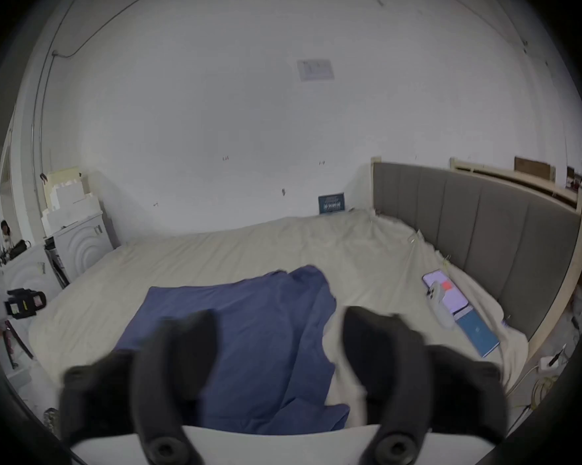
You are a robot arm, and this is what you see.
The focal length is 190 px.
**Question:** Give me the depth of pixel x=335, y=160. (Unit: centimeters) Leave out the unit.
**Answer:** 114.5

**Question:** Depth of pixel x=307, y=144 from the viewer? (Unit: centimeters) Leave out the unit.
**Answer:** 110.2

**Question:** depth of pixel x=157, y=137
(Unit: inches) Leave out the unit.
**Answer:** 39.6

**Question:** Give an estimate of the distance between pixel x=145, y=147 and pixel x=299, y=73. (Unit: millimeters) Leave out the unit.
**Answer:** 1212

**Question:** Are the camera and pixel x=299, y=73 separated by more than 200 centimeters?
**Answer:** no

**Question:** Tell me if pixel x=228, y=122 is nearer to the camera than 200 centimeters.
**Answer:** yes

